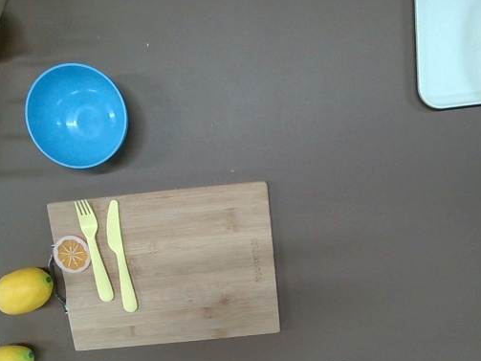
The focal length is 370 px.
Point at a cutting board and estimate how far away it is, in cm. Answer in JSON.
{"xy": [198, 242], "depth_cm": 55.9}
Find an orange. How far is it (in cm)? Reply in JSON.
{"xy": [71, 251], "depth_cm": 55.5}
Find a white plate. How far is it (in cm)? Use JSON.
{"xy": [462, 74], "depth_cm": 53.3}
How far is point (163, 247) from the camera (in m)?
0.561
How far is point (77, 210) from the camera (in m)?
0.547
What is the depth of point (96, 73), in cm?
48.3
